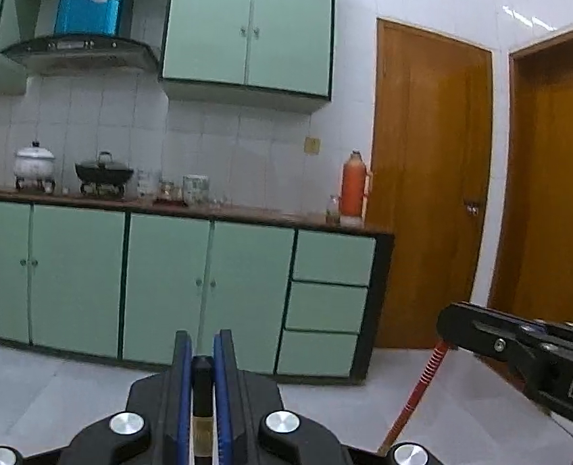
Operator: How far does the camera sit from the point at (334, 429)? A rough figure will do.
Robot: 1.6 meters.
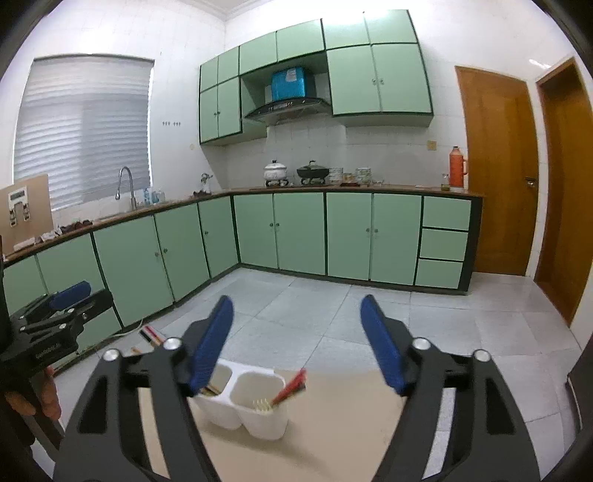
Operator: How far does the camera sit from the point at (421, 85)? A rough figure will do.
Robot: 1.2 meters.
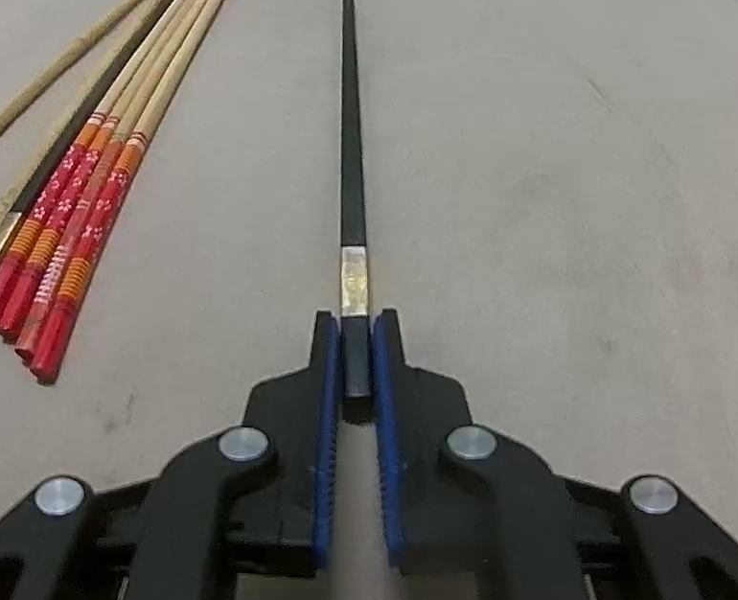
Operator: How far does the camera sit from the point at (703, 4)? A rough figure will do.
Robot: 0.2 meters.
